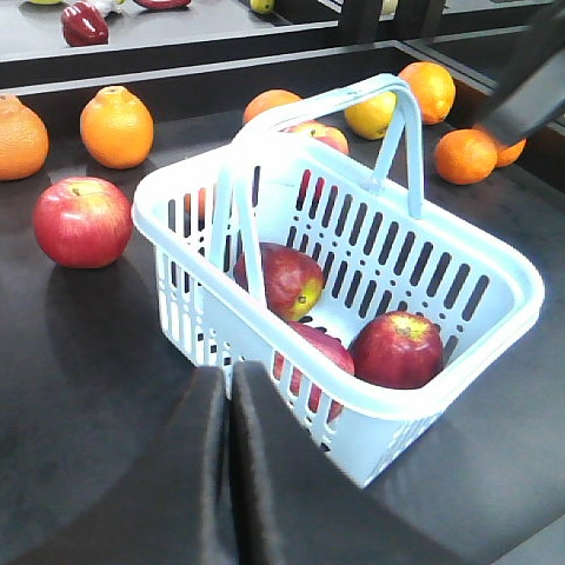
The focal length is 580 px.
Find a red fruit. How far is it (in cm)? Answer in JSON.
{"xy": [293, 276], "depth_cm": 51.5}
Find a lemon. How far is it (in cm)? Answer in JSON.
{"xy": [369, 118], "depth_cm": 82.5}
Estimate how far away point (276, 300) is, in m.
0.513
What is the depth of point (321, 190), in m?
0.565
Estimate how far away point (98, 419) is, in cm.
46.1
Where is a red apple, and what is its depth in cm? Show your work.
Pixel: (81, 214)
Edges: (82, 177), (82, 267)
Size in pixels = 267 - 177 = 90 px
Real size ≈ 9.1 cm
Distance from the camera = focal length * real size / size in pixels = 580 * 9.1 / 90 = 58.6 cm
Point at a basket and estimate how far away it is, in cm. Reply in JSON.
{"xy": [392, 252], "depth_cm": 48.9}
